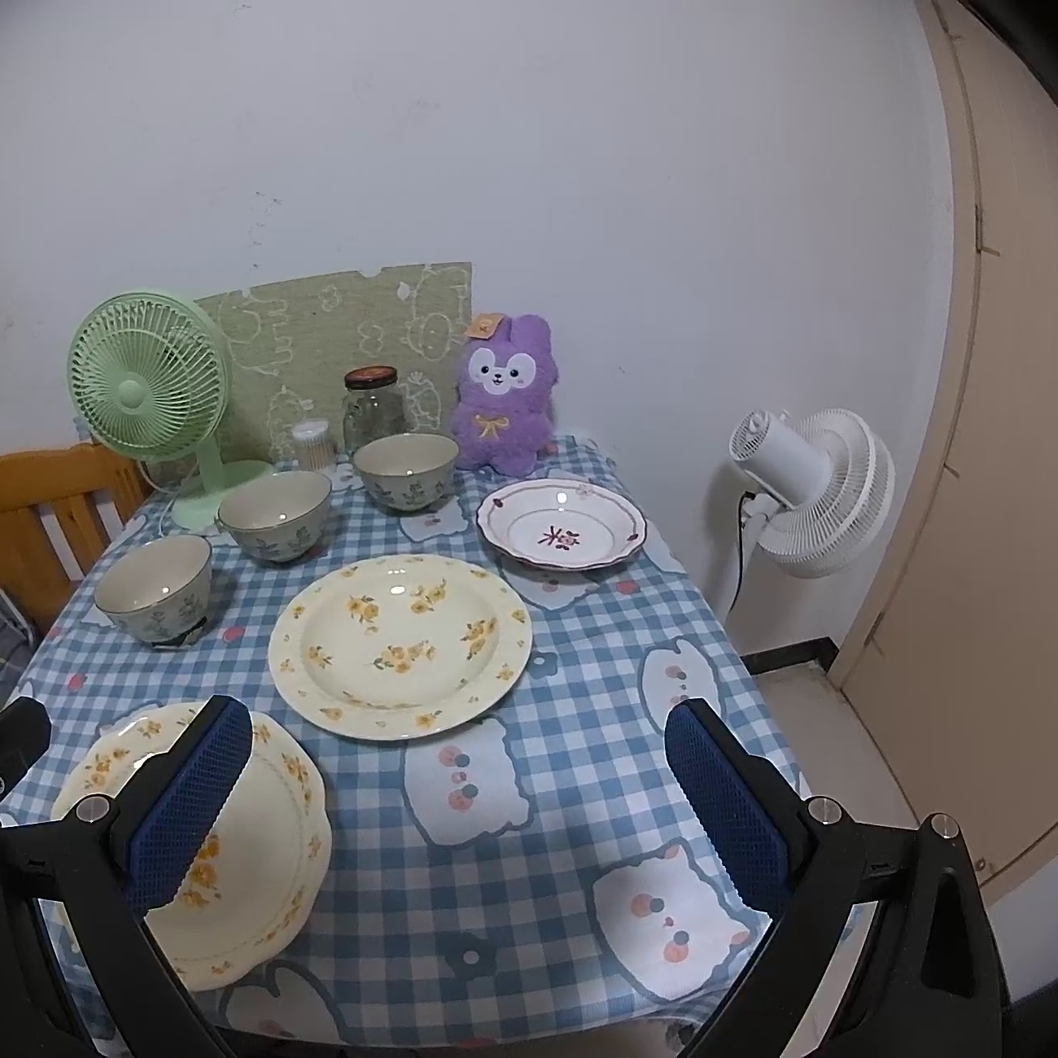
Input: Is a small leftward camera yaw a good way to centre the white fan?
Output: No.
Input: Suppose the white fan moved straight down the image without any sideways drift. Would it end up in the left half of the frame?
Output: No.
